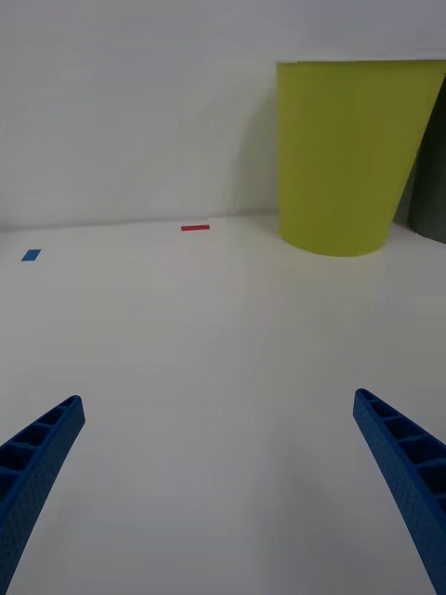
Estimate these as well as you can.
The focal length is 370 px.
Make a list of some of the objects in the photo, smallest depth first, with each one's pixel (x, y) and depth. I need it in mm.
- yellow-green bucket: [350, 134]; 403 mm
- blue tape piece: [31, 255]; 525 mm
- red tape strip: [186, 228]; 592 mm

